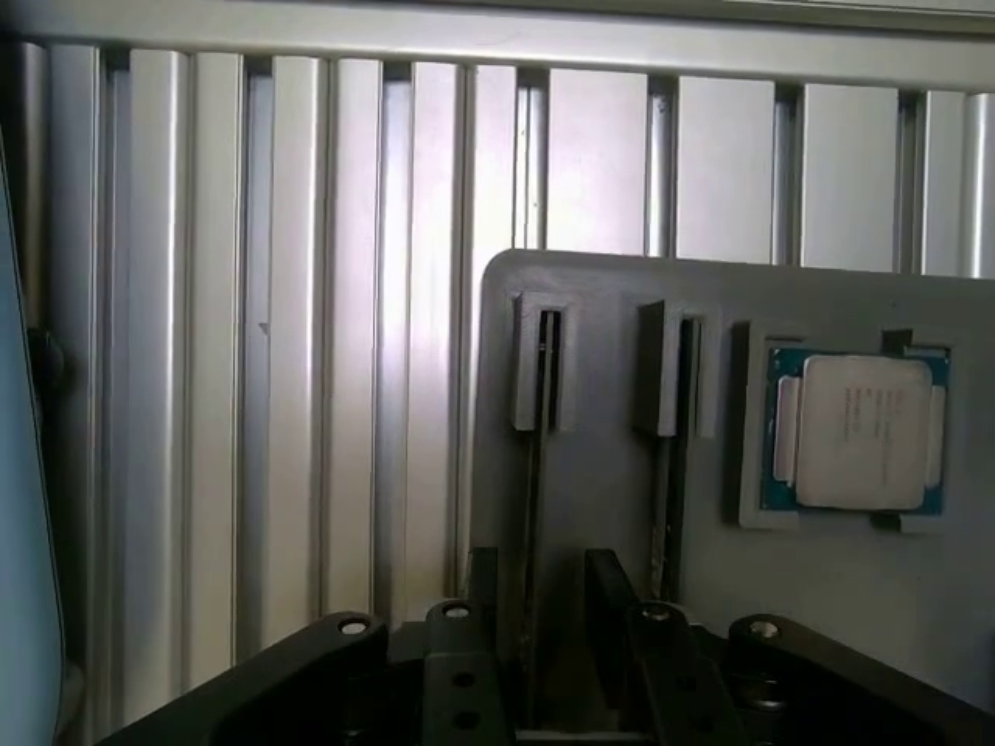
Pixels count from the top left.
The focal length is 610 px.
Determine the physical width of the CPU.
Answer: approx. 0.050 meters
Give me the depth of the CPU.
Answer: approx. 0.167 meters
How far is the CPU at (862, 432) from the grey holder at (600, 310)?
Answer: approx. 0.079 meters
